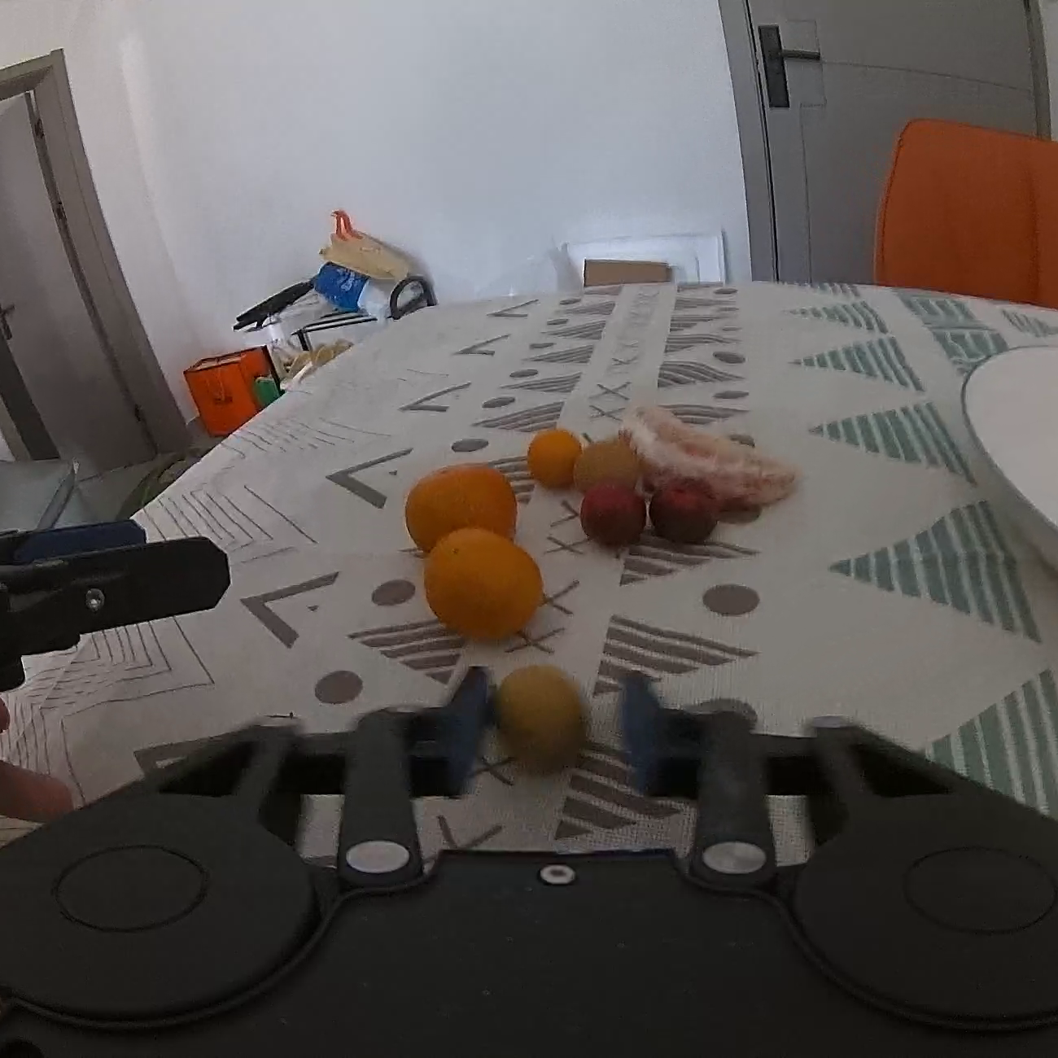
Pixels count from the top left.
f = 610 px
The small yellow fruit at <541, 713> is the target; the vertical direction the small tangerine needs to travel in the image is down.
the depth move for the small yellow fruit at <541, 713> to reach the small tangerine, relative to the camera, is farther
